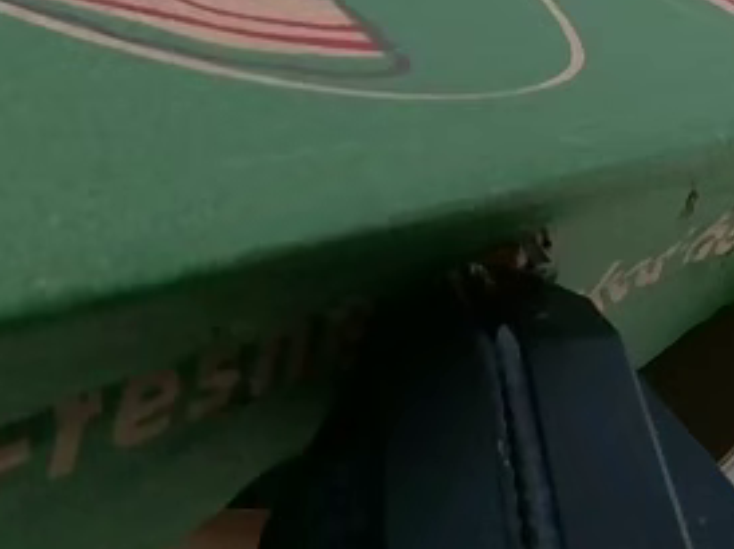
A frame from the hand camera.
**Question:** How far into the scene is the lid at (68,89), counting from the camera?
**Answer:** The camera is 6.6 cm from the lid at (68,89).

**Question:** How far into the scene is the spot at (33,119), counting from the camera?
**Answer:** The camera is 6.2 cm from the spot at (33,119).

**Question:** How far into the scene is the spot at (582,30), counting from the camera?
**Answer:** The camera is 11.1 cm from the spot at (582,30).

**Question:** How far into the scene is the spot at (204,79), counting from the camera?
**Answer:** The camera is 7.3 cm from the spot at (204,79).

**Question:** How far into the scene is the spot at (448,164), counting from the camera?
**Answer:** The camera is 7.4 cm from the spot at (448,164).

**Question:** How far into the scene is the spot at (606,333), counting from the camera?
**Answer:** The camera is 8.0 cm from the spot at (606,333).

